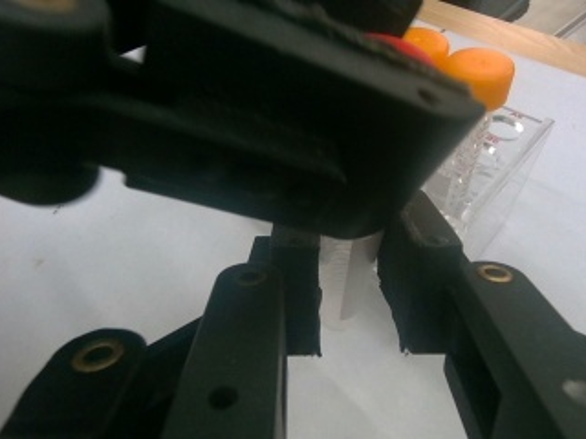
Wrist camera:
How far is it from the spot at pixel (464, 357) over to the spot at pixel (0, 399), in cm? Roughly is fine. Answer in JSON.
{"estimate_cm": 20}
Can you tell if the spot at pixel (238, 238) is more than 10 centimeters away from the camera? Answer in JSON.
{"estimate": true}
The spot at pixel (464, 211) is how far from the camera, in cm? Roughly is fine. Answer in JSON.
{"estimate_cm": 14}
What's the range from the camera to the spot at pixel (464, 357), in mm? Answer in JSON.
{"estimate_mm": 82}
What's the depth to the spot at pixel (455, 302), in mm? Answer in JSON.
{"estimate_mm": 84}
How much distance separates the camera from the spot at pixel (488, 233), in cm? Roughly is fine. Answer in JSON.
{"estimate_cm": 21}
